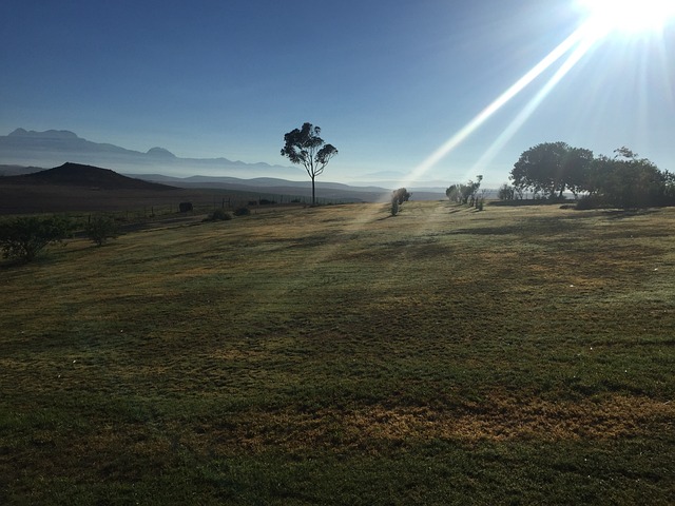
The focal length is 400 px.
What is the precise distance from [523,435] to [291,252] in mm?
17439

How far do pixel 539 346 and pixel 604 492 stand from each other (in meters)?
3.88

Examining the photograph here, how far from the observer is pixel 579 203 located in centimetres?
4184

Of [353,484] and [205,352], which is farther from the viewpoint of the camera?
[205,352]

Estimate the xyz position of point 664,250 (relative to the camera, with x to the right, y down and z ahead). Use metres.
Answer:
(12.26, -0.10, 14.87)

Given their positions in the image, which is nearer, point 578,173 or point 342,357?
point 342,357

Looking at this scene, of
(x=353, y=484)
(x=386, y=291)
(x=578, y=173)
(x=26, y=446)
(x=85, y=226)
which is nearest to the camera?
(x=353, y=484)

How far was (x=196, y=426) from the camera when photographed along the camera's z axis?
634cm

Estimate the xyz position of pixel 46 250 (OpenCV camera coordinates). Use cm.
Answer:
(-1988, -18, 2717)

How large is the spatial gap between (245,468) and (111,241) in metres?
32.5

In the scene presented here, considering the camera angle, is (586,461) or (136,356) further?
(136,356)

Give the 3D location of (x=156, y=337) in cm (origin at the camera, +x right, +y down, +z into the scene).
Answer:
(-461, 216, 1012)

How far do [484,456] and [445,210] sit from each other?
44.5 metres

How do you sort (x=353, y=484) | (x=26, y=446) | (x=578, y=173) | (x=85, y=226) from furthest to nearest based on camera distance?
(x=578, y=173), (x=85, y=226), (x=26, y=446), (x=353, y=484)

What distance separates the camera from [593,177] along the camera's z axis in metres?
44.1

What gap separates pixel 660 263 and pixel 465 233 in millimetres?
12253

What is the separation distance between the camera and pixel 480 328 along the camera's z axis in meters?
9.26

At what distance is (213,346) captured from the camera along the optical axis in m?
9.46

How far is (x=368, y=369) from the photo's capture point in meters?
7.78

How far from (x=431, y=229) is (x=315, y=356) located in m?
21.3

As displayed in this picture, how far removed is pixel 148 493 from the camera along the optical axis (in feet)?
16.3

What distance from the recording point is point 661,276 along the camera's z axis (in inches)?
456

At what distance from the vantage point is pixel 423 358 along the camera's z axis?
316 inches
